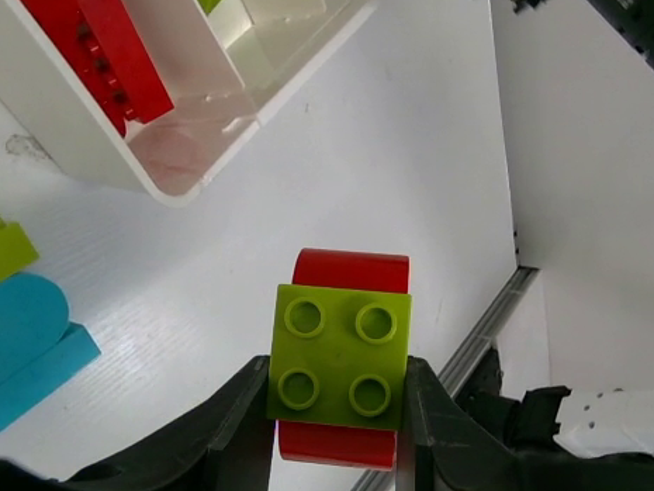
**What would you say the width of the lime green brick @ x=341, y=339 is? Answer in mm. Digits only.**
31

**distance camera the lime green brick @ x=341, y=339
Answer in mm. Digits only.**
127

